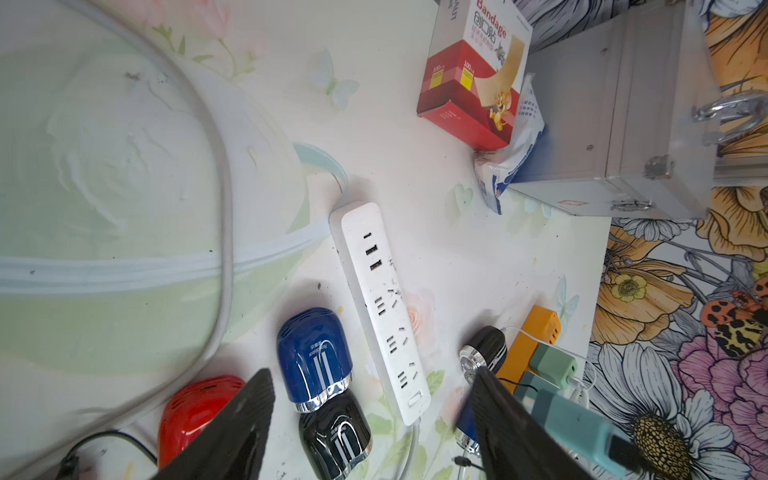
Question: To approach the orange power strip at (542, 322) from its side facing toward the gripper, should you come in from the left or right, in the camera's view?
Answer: Left.

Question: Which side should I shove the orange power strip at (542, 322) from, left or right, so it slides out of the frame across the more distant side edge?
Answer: Right.

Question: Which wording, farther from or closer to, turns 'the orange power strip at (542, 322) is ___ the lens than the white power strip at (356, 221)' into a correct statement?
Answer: Farther from.

